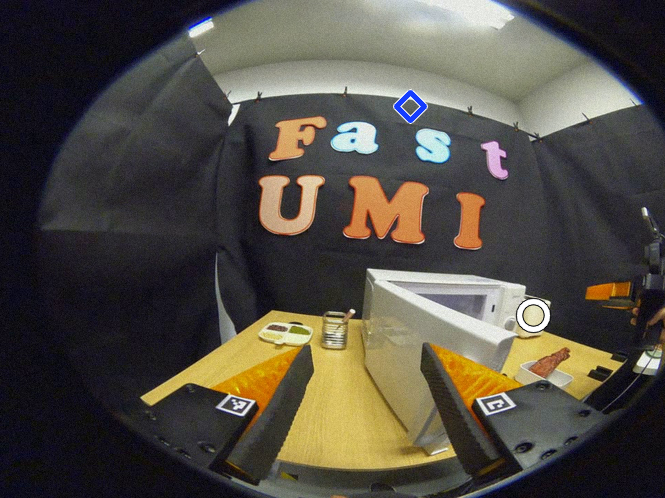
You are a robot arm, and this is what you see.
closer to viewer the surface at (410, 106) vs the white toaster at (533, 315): The white toaster at (533, 315).
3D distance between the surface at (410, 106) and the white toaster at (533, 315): 130.8 centimetres.
